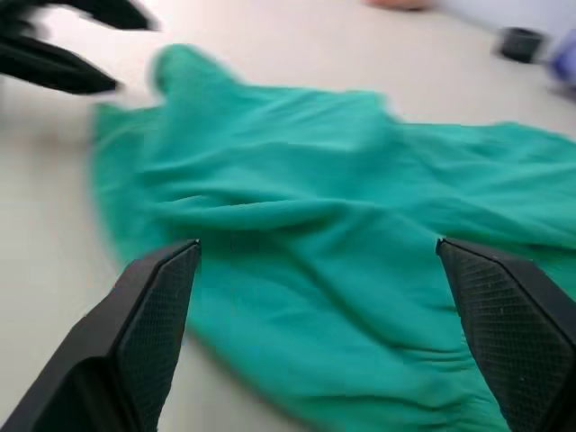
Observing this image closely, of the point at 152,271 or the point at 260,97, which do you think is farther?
the point at 260,97

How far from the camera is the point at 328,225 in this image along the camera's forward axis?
17.5 cm

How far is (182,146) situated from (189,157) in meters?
0.01

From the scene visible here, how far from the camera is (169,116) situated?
234mm

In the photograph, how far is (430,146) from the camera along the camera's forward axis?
25.7 cm

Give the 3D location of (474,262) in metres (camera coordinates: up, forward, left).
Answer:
(-0.011, 0.085, -0.045)

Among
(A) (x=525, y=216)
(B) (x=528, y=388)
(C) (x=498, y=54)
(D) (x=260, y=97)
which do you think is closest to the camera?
(B) (x=528, y=388)

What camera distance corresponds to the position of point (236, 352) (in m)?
0.14

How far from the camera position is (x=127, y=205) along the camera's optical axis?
19.3cm

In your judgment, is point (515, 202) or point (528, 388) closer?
point (528, 388)

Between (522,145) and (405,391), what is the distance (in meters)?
0.26

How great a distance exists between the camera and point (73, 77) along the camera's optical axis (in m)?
0.23

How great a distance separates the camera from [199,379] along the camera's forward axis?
0.14 metres

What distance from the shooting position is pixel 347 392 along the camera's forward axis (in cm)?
13.0

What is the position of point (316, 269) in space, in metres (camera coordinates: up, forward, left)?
(-0.024, 0.167, -0.015)

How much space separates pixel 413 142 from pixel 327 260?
5.34 inches

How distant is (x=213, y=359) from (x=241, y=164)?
113mm

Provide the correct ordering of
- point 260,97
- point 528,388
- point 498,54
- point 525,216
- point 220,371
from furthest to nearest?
1. point 498,54
2. point 260,97
3. point 525,216
4. point 220,371
5. point 528,388

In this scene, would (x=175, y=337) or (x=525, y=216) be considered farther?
(x=525, y=216)

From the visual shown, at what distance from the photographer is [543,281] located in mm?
69

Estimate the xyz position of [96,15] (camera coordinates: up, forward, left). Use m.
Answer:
(0.141, 0.244, 0.131)

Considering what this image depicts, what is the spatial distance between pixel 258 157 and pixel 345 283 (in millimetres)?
97

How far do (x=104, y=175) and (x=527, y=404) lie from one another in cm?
21.3
